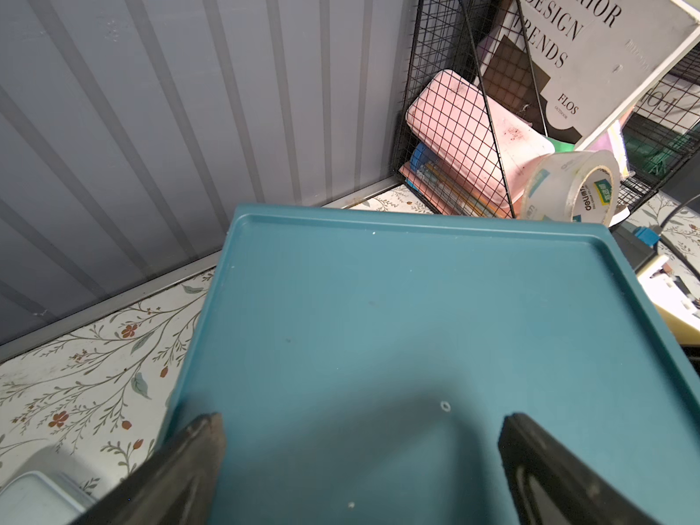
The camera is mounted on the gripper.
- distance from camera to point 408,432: 9.9cm.
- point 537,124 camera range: 35.9cm.
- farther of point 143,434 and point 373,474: Point 143,434.
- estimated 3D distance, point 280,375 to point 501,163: 33.6cm.
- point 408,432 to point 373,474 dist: 1.7cm.
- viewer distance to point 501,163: 33.4cm.
